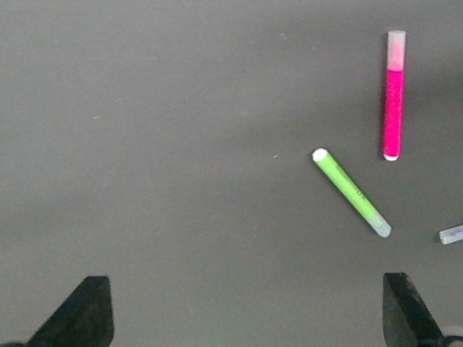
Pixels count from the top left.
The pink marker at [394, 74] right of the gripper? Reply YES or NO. YES.
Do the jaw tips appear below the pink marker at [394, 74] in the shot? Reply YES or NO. YES.
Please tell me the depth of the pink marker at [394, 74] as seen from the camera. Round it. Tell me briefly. Around 45 cm.
